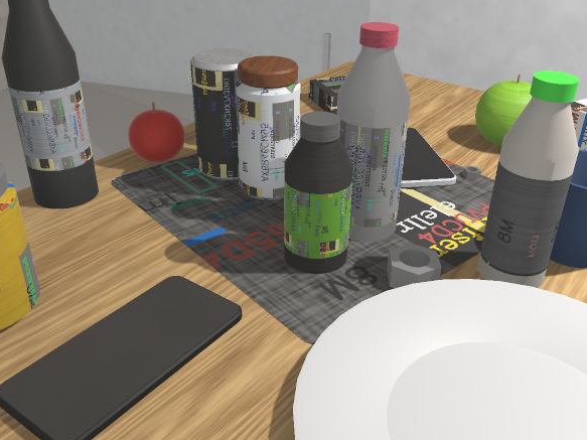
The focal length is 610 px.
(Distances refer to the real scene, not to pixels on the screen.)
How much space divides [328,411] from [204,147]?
1.124ft

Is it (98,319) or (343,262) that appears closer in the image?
(98,319)

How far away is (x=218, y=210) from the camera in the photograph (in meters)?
0.579

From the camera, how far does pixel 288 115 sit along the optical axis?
55.5cm

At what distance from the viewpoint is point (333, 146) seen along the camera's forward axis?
1.483 feet

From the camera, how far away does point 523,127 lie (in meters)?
0.426

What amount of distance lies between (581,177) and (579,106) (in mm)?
136

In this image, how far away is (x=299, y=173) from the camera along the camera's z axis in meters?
0.454

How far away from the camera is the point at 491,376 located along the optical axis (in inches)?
15.40

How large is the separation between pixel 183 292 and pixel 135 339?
5.8 centimetres

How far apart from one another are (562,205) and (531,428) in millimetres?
172

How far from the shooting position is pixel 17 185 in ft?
8.558

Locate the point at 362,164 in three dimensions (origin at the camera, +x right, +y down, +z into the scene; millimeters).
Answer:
(57, -46, 499)

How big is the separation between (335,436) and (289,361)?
0.256 feet

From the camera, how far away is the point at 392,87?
0.473m

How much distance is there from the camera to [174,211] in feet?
1.892

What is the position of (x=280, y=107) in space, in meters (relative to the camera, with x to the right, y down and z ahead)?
(-0.012, -0.102, 0.546)

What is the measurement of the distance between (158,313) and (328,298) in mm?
127

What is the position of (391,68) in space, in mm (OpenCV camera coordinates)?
(76, -118, 472)
